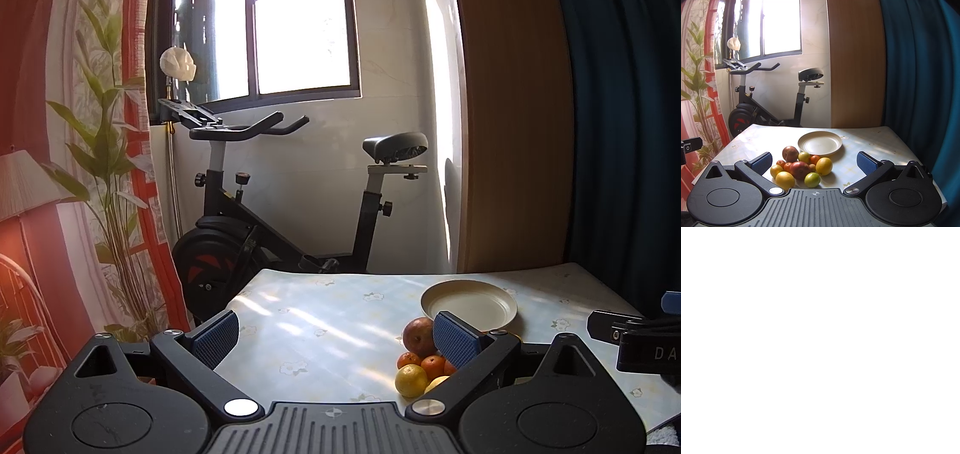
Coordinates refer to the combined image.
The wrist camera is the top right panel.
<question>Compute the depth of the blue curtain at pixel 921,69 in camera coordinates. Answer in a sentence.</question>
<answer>It's about 400 millimetres away.</answer>
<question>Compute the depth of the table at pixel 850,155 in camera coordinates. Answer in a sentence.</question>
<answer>It's about 498 millimetres away.</answer>
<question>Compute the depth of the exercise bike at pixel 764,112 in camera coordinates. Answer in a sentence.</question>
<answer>It's about 1123 millimetres away.</answer>
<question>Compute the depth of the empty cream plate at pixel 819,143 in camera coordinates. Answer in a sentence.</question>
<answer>It's about 591 millimetres away.</answer>
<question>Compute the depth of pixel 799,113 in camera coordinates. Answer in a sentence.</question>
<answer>It's about 1101 millimetres away.</answer>
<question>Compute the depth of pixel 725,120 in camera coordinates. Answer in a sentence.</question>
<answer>It's about 1247 millimetres away.</answer>
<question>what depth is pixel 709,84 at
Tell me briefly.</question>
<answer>Around 689 millimetres.</answer>
